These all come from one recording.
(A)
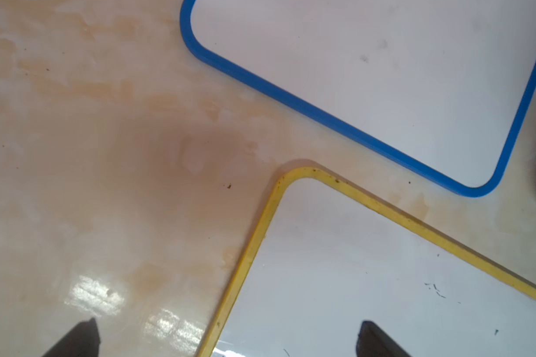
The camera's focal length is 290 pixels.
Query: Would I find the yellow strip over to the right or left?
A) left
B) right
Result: B
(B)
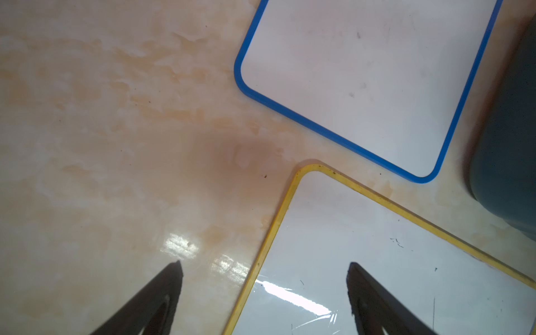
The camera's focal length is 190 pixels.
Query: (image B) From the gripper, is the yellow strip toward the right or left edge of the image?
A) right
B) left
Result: A
